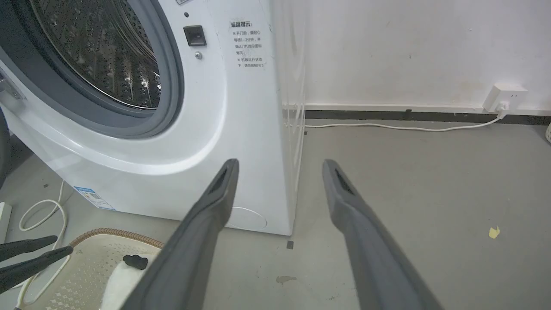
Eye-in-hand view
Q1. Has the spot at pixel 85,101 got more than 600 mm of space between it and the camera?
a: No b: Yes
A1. a

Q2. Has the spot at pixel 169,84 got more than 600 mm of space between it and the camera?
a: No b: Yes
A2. a

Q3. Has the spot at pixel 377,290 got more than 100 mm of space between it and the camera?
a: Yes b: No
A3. b

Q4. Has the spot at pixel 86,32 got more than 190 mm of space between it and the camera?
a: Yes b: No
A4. a

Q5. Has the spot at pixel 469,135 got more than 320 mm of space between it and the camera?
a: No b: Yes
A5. b

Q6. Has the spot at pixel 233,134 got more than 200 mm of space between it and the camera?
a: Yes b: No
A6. a

